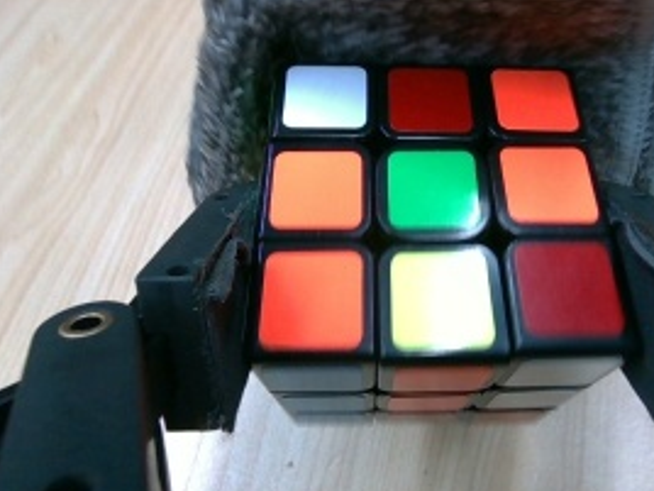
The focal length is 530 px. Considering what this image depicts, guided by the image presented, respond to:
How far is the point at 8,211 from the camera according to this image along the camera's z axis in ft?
0.880

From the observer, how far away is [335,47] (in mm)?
106

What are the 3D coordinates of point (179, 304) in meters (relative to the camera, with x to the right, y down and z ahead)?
(-0.019, 0.008, 0.073)

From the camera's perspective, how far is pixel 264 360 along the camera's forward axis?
8.2cm

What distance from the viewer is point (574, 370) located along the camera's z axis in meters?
0.083

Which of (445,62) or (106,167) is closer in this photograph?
(445,62)

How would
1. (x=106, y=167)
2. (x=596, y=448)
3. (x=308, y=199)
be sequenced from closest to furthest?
(x=308, y=199) → (x=596, y=448) → (x=106, y=167)

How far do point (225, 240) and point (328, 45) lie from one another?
47 mm

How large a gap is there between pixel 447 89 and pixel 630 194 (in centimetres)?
4.0

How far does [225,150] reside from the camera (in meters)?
0.133

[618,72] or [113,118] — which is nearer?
[618,72]

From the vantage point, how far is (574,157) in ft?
0.303

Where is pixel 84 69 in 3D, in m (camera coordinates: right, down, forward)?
(-0.135, -0.099, 0.313)

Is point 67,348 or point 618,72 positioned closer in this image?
point 67,348

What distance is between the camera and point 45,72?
32.2 centimetres

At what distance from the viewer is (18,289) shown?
241mm

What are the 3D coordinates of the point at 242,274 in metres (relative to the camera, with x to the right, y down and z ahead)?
(-0.013, 0.005, 0.088)

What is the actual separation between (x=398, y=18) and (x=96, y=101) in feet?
0.787

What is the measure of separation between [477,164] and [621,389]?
10.3 cm

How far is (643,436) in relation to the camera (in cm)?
14.4

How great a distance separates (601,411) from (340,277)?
0.368 ft

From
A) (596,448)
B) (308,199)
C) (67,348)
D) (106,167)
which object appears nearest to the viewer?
(67,348)

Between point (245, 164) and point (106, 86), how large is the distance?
20.5 cm
